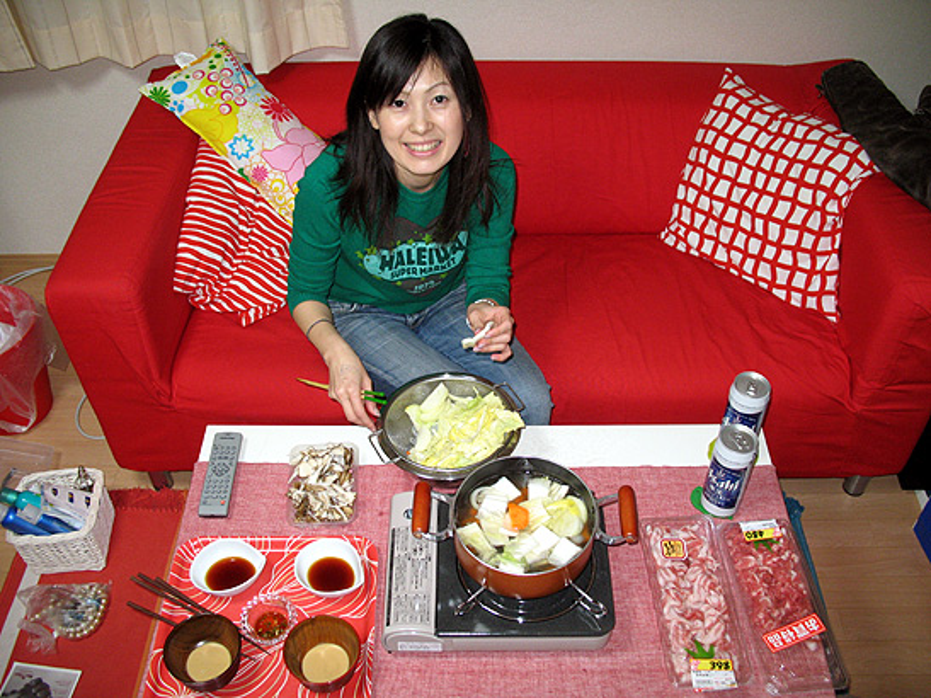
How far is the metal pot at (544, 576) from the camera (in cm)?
120.9
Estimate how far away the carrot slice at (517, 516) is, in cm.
122.4
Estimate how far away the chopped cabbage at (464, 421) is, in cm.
139.9
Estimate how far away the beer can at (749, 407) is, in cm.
137.4
